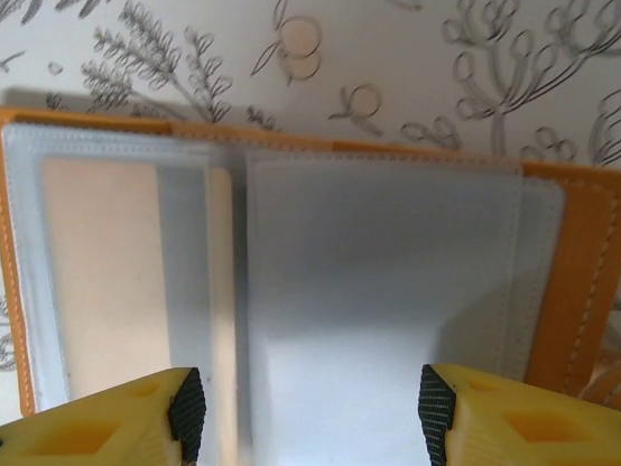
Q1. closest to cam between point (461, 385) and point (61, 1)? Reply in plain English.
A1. point (461, 385)

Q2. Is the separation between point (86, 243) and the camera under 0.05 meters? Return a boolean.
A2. False

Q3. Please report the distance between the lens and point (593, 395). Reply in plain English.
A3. It's about 0.097 meters away.

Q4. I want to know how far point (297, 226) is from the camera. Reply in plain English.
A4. Roughly 0.098 meters from the viewpoint.

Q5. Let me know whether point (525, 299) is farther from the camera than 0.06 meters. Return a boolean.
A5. True

